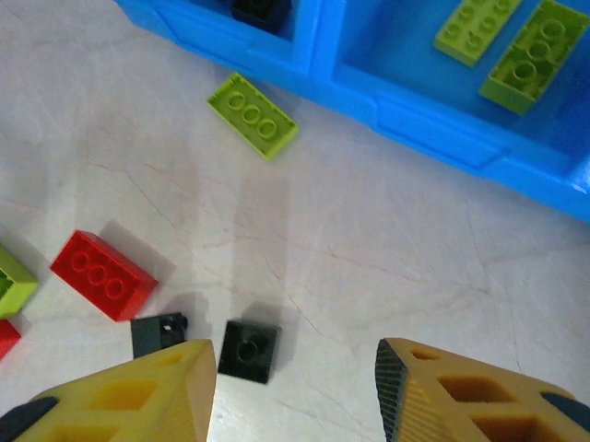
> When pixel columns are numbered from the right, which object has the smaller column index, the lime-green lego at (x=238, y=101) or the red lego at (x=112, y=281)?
The lime-green lego
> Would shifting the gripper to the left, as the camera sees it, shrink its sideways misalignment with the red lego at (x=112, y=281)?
Yes
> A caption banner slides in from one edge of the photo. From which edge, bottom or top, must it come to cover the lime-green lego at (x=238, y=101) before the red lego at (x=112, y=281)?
Top
